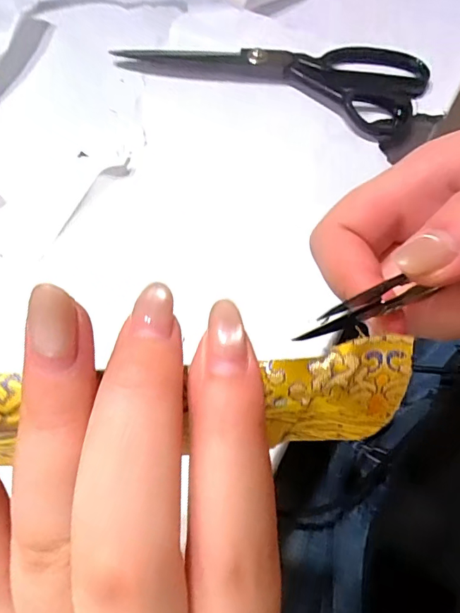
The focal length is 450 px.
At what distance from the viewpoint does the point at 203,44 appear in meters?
0.370

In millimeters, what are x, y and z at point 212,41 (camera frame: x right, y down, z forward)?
(-14, -215, 369)

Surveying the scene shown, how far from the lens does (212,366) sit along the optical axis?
9.9 centimetres

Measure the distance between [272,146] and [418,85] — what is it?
0.122 metres

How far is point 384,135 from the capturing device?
34.7 cm

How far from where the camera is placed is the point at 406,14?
59.1 cm

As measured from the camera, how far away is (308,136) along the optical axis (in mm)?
367

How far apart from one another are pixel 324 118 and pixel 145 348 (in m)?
0.317

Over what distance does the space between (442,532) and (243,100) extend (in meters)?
0.333

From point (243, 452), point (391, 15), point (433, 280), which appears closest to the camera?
point (243, 452)

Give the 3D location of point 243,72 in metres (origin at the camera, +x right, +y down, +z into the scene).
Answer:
(0.011, -0.185, 0.359)

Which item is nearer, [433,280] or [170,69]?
[433,280]

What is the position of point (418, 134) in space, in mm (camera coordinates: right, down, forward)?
(146, -134, 352)

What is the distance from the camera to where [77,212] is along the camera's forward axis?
1.110ft

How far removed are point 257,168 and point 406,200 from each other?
9.53 inches

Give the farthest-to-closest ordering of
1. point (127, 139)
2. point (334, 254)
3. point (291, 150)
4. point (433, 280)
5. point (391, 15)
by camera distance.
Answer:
point (391, 15) > point (291, 150) > point (127, 139) > point (334, 254) > point (433, 280)

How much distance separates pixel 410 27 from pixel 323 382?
0.683 metres

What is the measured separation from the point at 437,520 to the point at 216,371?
0.713 ft

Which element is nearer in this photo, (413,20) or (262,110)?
(262,110)

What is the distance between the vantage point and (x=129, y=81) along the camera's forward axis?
35.9 cm

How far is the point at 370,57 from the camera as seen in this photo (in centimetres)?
36.7

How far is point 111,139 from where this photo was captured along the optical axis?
13.46 inches

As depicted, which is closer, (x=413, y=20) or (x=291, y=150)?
(x=291, y=150)
